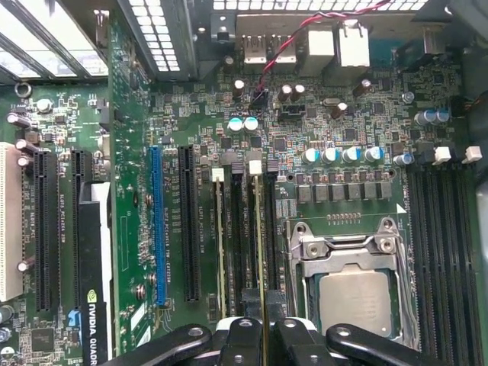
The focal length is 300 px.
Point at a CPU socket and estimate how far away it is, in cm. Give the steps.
Location: (354, 293)
Opposite edges: (293, 288), (408, 282)
Apparent size = sqrt((408 - 293)**2 + (288 - 282)**2) = 115 px
True size ~ 7.3 cm
Distance from the camera = focal length * true size / apparent size = 300 * 7.3 / 115 = 19.0 cm
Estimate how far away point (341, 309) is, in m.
0.18
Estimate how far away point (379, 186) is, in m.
0.19
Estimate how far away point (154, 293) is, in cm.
16.1
